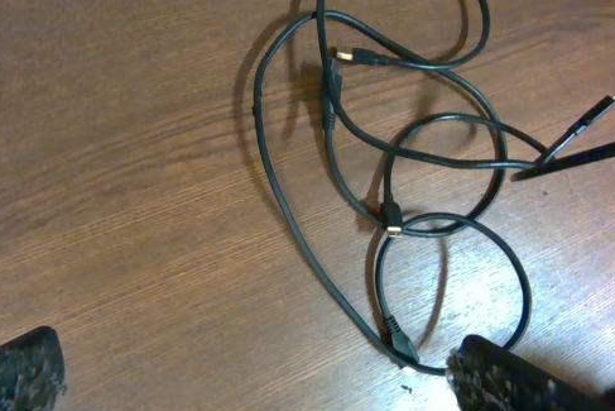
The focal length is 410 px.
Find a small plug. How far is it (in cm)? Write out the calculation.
Pixel: (402, 344)
Endpoints: (384, 319), (415, 362)
Size in the image = √((415 - 384)² + (362 - 319)²) = 53 px
Actual size ≈ 4.1 cm
Distance from the camera = focal length × actual size / size in the image = 410 × 4.1 / 53 = 31.7 cm
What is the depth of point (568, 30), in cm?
39.5
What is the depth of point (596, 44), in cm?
40.1
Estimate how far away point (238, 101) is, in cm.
30.7
